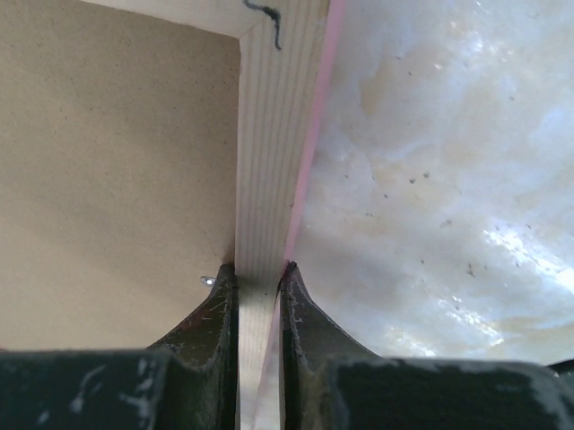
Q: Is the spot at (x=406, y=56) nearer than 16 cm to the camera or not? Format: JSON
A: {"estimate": true}
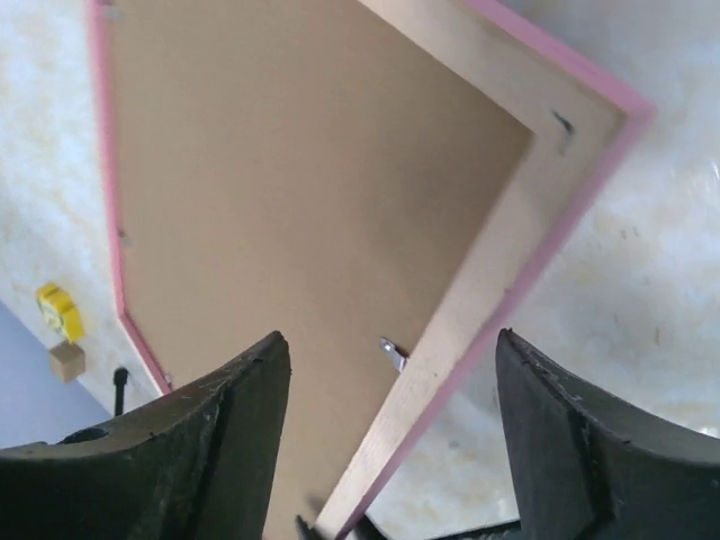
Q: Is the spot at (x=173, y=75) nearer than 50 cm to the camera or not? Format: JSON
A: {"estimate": true}
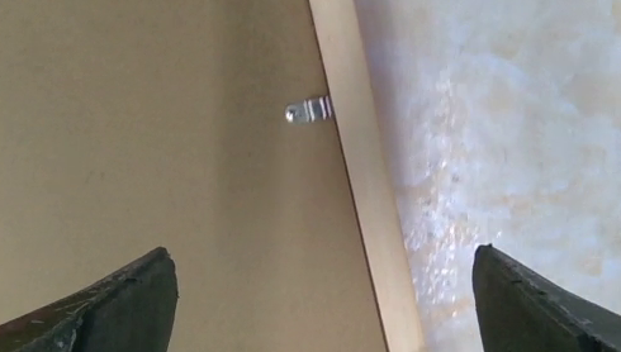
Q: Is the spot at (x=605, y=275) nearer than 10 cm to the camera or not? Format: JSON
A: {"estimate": false}
